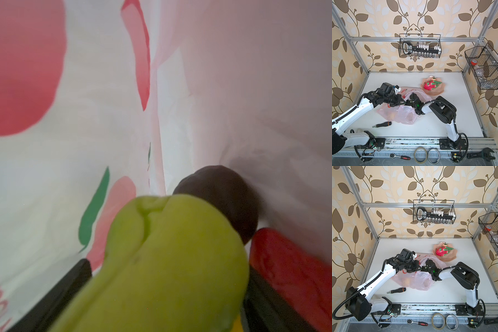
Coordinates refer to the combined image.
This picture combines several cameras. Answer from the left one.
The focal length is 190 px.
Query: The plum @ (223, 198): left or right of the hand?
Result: right
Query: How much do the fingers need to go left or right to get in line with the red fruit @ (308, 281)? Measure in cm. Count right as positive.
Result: 6.8
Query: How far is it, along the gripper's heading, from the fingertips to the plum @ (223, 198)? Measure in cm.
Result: 3.4
